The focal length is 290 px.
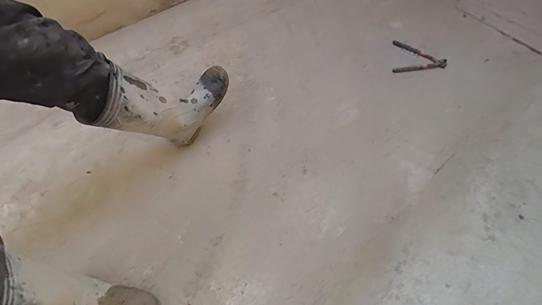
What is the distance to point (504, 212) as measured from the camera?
786 mm

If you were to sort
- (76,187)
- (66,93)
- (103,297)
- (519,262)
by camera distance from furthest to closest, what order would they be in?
(76,187) → (519,262) → (103,297) → (66,93)

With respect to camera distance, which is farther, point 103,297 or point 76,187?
point 76,187

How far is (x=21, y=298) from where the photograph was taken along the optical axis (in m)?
0.42

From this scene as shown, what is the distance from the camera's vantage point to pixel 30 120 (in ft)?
3.18

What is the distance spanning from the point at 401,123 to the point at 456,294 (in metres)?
0.52

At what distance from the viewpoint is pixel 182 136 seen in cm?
85.6

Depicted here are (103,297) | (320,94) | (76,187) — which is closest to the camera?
(103,297)

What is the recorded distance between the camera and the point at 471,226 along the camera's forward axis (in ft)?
2.52

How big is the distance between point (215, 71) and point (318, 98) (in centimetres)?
42.1

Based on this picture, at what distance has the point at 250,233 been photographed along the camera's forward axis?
764 mm

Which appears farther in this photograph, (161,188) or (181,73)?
(181,73)

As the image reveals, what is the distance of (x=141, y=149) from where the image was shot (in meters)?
0.91

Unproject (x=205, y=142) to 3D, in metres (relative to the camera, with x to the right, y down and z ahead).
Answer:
(-0.206, -0.033, 0.931)

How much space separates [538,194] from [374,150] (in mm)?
452

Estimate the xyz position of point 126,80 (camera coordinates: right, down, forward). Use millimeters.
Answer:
(-319, -160, 650)

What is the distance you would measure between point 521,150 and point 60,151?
140.7 centimetres

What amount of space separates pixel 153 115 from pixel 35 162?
48.2 centimetres

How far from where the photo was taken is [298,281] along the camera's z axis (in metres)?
0.69

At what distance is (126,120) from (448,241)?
2.704 ft

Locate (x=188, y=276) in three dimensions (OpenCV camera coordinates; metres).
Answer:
(-0.199, 0.296, 0.704)

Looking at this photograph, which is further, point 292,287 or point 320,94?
point 320,94

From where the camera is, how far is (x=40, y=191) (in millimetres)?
848
